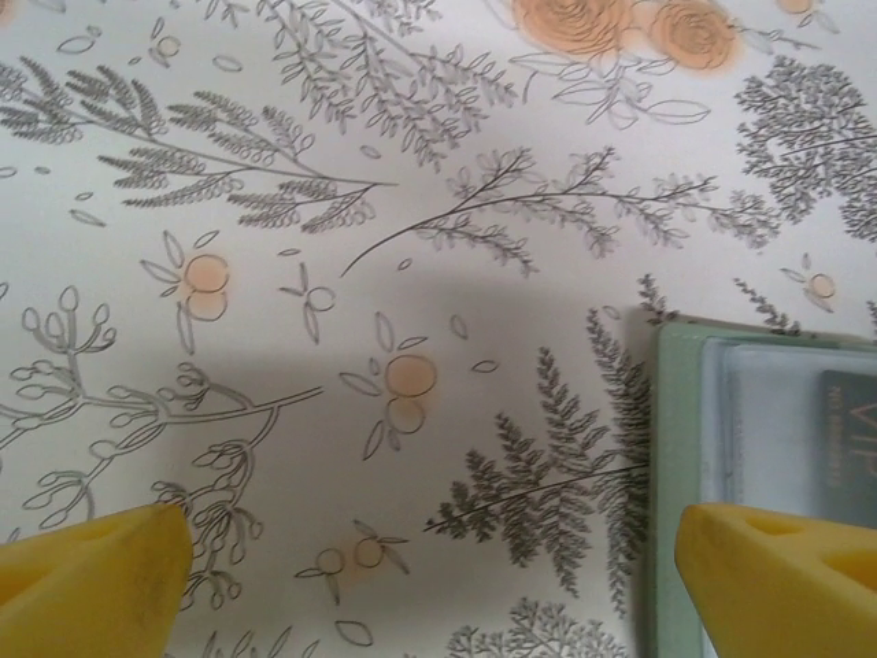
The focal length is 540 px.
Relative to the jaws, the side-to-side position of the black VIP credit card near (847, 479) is 10.0 centimetres right.
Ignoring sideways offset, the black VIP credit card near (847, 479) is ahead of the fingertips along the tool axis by 3.4 centimetres.
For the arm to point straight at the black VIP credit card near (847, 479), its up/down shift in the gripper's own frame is 2.0 centimetres down.
